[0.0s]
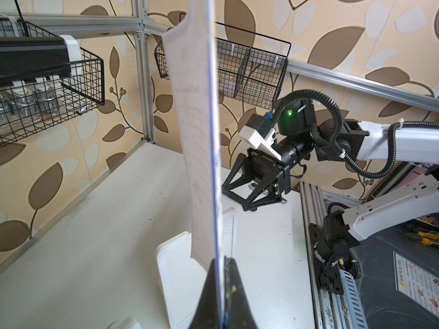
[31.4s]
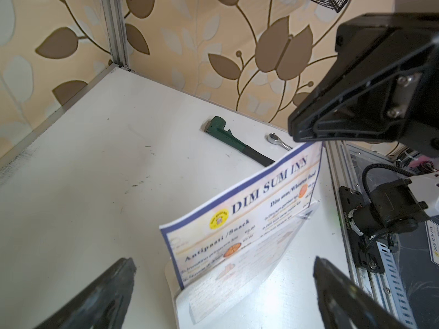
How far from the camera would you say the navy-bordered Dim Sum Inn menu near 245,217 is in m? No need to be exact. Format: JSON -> {"value_m": 0.14}
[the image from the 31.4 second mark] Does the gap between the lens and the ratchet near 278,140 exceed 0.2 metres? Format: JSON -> {"value": true}
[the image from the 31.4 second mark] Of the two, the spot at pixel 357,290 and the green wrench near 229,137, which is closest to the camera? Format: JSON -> {"value": "spot at pixel 357,290"}
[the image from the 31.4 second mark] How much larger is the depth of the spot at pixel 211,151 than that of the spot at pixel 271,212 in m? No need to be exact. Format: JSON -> {"value_m": 0.31}
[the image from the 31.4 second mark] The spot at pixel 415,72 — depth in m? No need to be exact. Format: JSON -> {"value_m": 0.11}
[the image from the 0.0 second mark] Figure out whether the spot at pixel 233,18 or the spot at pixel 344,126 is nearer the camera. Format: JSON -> {"value": "spot at pixel 344,126"}
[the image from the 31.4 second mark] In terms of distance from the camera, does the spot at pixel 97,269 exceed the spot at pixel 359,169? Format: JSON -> {"value": false}
